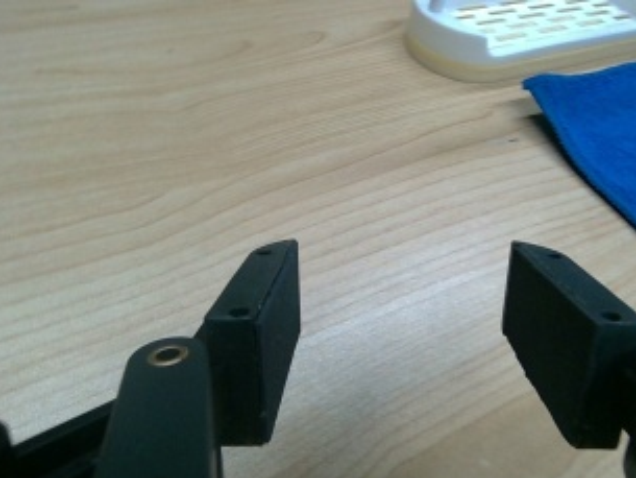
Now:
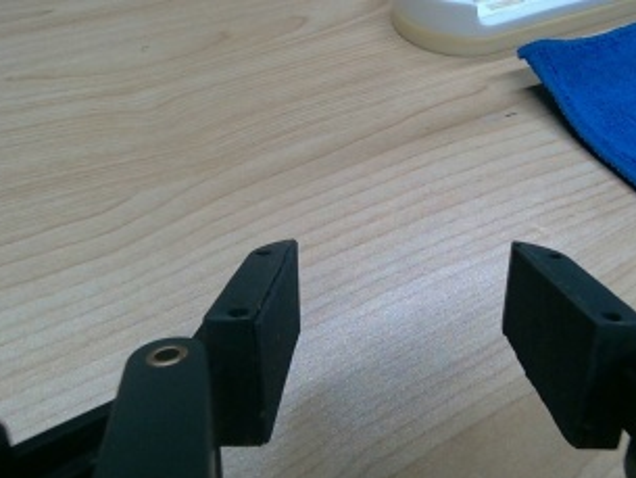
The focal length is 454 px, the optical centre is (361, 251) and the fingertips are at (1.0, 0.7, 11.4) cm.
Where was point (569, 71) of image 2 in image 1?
[567, 104]
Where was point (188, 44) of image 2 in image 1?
[213, 50]
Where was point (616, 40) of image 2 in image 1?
[608, 78]
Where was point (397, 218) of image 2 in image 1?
[412, 229]
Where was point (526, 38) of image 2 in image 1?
[529, 70]
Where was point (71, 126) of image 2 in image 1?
[103, 121]
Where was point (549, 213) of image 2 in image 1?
[547, 233]
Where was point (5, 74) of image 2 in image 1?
[34, 65]
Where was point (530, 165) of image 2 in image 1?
[530, 188]
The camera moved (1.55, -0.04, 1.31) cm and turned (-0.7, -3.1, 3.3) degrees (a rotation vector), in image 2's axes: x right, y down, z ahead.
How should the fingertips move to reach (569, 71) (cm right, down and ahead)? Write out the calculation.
Match in image 1: (567, 104)
Lens distortion: small
With the camera's turn undone = (567, 104) rotated by (0.7, 3.1, -3.3) degrees = (589, 81)
Parallax in x = 589 − 569 = 20 px
Pixels from centre = 589 − 361 = 228 px
Depth = (focal length × move right − pixels from centre × move ahead) / parallax = (454 × 1.55 − 228 × 1.31) / 20 = (703.7 − 298.68) / 20 = 405.02 / 20 = 20.3 cm
Right of the camera = (x − centre x) × depth / focal length = (569 − 361) × 20.3 / 454 = 9.3 cm
Down from the camera = (y − centre y) × depth / focal length = (71 − 251) × 20.3 / 454 = -8.0 cm
Offset = (right, down, depth) − fingertips = (9.3, -8.0, 20.3) − (1.0, 0.7, 11.4) = (8.3, -8.7, 8.9) cm
If I closed now, would that point be between the fingertips? no
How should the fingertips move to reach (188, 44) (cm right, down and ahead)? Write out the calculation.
Match in image 1: (213, 50)
Lens distortion: small
With the camera's turn undone = (213, 50) rotated by (0.7, 3.1, -3.3) degrees = (228, 55)
Parallax in x = 228 − 188 = 40 px
Pixels from centre = 228 − 361 = -133 px
Depth = (focal length × move right − pixels from centre × move ahead) / parallax = (454 × 1.55 − (-133) × 1.31) / 40 = (703.7 − (-174.23)) / 40 = 877.93 / 40 = 21.9 cm
Right of the camera = (x − centre x) × depth / focal length = (188 − 361) × 21.9 / 454 = -8.3 cm
Down from the camera = (y − centre y) × depth / focal length = (44 − 251) × 21.9 / 454 = -10.0 cm
Offset = (right, down, depth) − fingertips = (-8.3, -10.0, 21.9) − (1.0, 0.7, 11.4) = (-9.3, -10.7, 10.5) cm
If I closed now, would that point be between the fingertips? no
